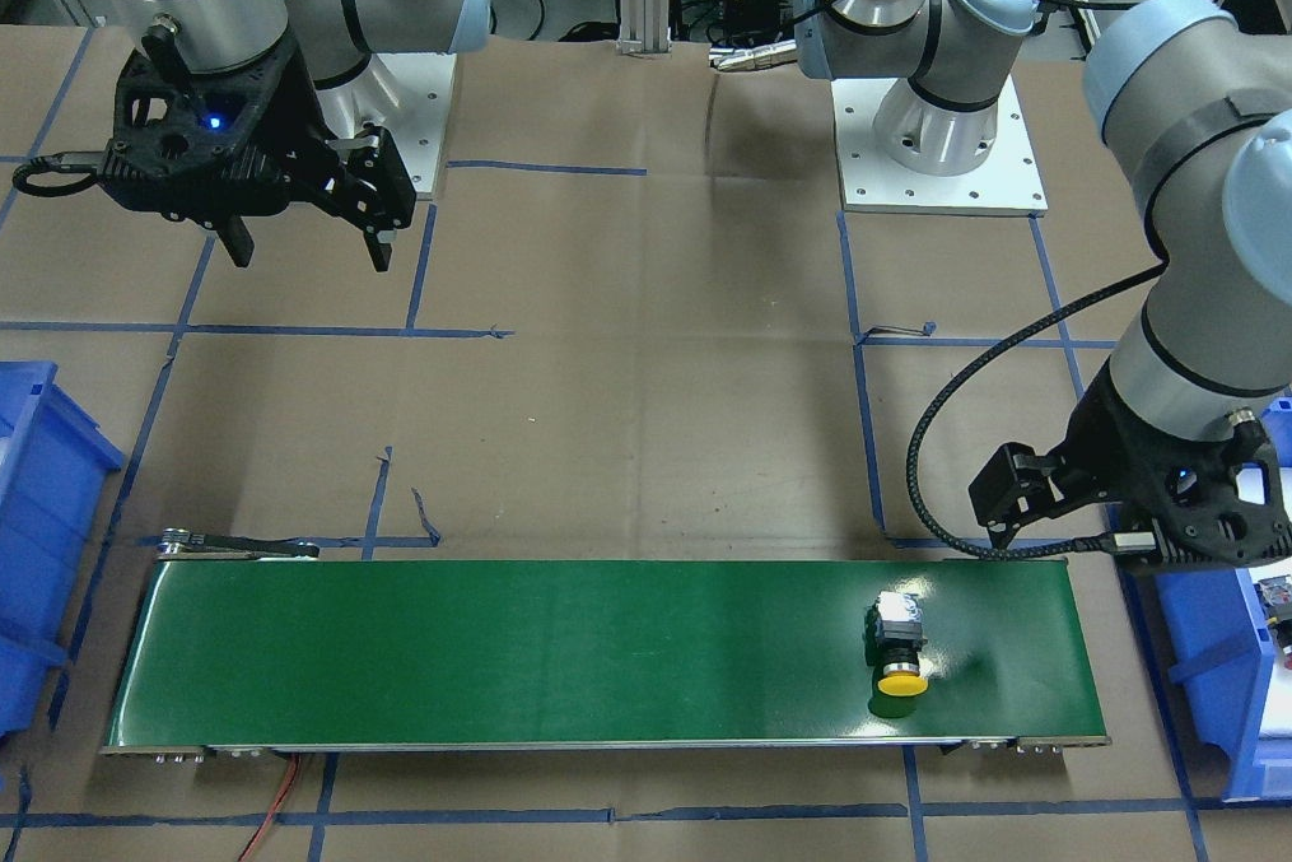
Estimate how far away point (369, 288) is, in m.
0.990
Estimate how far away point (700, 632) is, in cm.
74.7
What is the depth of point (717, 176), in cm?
109.9
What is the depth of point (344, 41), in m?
0.941
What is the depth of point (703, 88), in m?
1.152
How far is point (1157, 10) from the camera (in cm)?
43.4
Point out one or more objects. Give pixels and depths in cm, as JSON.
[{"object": "red black wire pair", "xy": [295, 763], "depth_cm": 73.5}]
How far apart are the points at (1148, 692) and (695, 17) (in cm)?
195.1
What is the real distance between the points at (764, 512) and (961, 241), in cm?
43.1
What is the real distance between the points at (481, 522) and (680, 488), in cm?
19.6
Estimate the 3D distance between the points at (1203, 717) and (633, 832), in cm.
50.6
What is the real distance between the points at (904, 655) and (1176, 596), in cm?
29.2
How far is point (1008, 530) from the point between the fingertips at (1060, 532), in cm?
6.1
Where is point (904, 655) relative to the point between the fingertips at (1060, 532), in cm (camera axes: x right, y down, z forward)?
-8.0, 11.6, 11.8
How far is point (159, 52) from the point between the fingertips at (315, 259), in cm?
18.6
